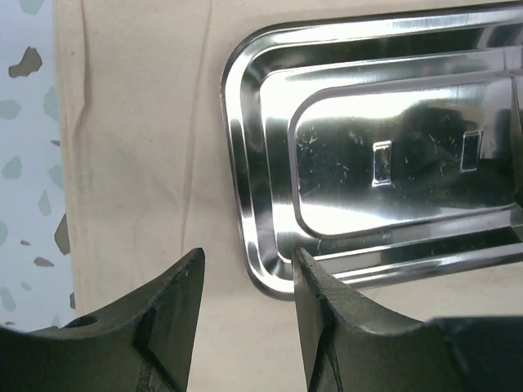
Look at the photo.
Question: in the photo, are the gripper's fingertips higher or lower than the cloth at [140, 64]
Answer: lower

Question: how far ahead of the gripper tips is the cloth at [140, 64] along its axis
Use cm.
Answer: 8.2

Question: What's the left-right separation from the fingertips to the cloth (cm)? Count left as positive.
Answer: 5.7

